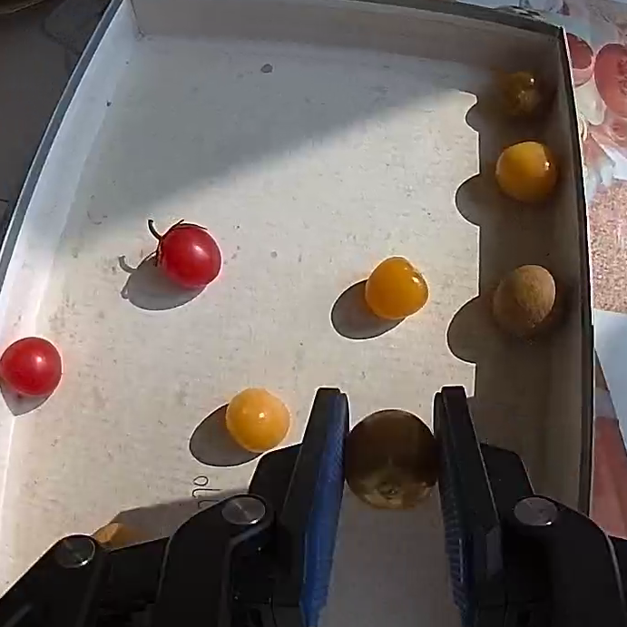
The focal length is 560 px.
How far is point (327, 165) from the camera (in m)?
0.225
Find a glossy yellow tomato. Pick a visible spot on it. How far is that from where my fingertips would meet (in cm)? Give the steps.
Where the fingertips would meet: pixel (390, 404), depth ≈ 13.1 cm
Glossy yellow tomato: pixel (394, 289), depth ≈ 18.9 cm
Ahead = object depth - fingertip depth = 18.9 - 13.1 = 5.8 cm
Right of the fingertips ≈ 0.1 cm
Down from the fingertips ≈ -2.5 cm
Distance = √(ahead² + right² + down²) = √(5.8² + 0.1² + (-2.5)²) = 6.3 cm
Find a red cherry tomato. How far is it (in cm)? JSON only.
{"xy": [31, 367], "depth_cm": 16.5}
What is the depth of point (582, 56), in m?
0.269
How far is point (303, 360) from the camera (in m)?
0.193
